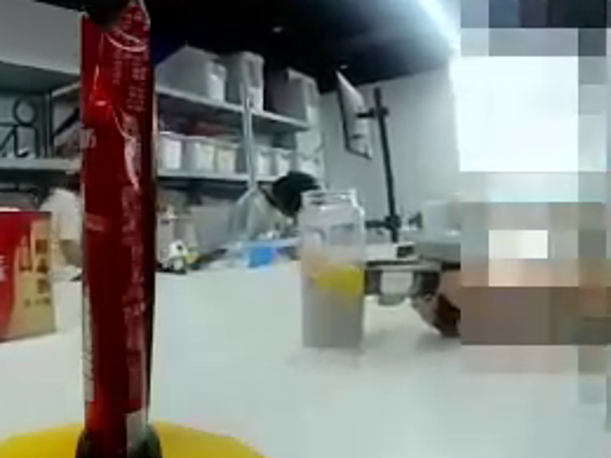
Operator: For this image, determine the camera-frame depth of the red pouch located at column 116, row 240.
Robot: 8.0 cm.
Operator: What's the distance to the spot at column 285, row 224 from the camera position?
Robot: 270.0 cm.
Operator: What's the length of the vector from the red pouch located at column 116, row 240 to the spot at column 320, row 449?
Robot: 24.9 cm.
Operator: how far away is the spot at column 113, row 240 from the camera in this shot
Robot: 7.9 cm.
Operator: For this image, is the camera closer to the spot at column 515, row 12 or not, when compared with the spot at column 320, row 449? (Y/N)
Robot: N.
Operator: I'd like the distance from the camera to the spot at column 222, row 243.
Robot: 279.7 cm.
